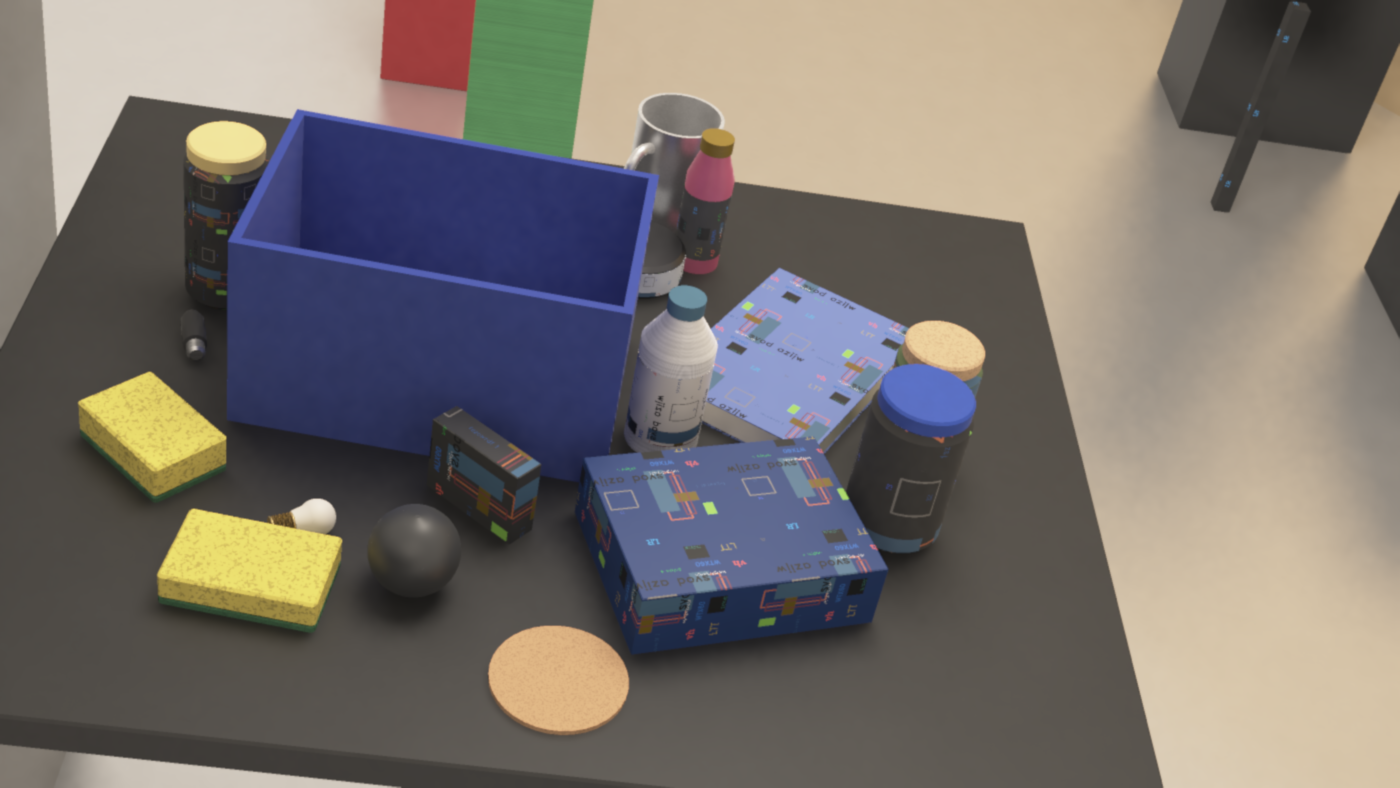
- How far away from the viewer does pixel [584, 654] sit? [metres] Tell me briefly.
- Close to 1.30 meters.
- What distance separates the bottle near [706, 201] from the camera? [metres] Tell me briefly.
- 1.65 meters, roughly.
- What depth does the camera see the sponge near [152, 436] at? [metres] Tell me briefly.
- Looks like 1.36 meters.
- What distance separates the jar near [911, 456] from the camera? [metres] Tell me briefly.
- Roughly 1.38 meters.
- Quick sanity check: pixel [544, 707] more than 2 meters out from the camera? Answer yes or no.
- no
